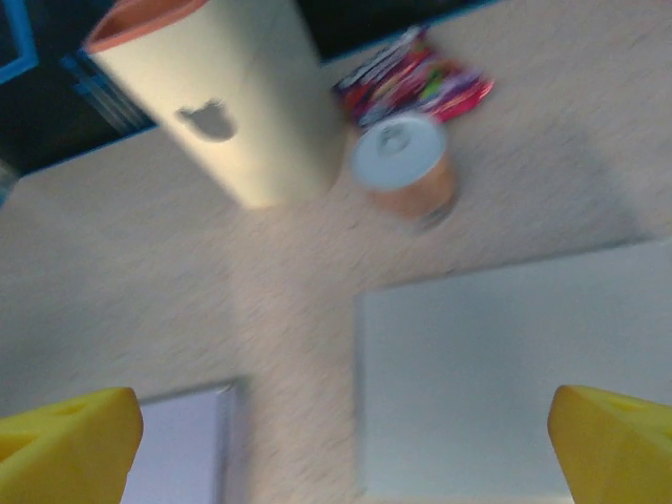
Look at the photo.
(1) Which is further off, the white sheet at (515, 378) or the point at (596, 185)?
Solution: The point at (596, 185).
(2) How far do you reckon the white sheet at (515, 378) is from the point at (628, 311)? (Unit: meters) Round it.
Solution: About 0.07 m.
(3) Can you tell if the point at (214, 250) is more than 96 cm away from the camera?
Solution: No.
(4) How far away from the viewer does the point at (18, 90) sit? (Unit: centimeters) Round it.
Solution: About 65 cm.
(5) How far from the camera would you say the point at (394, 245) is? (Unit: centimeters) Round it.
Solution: About 35 cm.
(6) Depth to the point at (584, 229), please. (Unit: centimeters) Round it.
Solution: About 29 cm.
